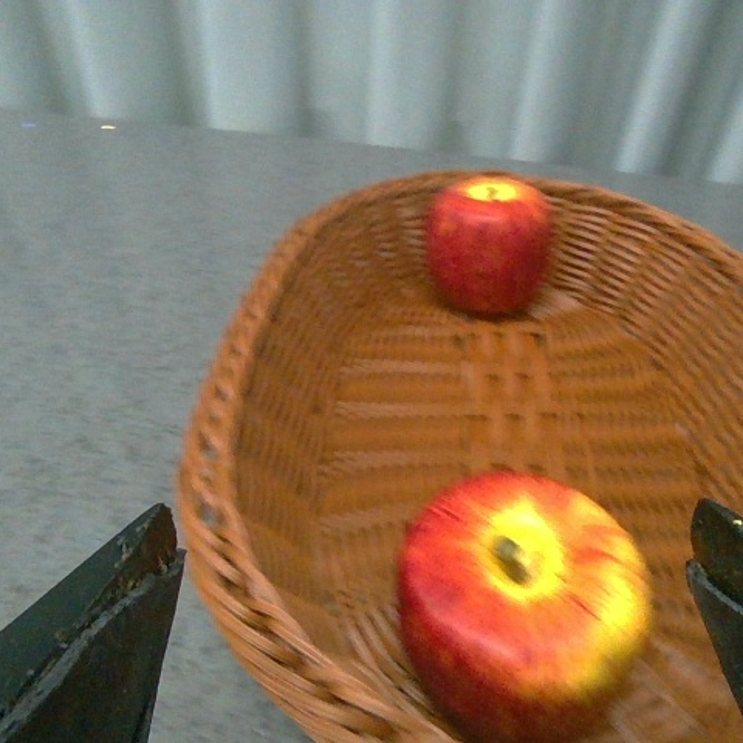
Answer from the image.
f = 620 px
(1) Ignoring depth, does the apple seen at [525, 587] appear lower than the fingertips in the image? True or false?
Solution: True.
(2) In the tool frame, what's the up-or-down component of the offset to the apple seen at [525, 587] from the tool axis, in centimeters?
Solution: Down: 5.4 cm.
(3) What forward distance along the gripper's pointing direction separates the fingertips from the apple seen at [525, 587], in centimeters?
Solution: ~3.2 cm.
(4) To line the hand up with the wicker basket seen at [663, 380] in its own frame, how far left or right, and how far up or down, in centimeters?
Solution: Right: 14.4 cm and down: 8.7 cm.
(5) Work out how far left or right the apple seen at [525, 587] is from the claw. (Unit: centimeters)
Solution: Right: 3.2 cm.
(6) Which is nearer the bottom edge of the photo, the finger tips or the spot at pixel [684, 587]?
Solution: The spot at pixel [684, 587].
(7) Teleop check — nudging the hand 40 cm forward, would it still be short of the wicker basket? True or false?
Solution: False.
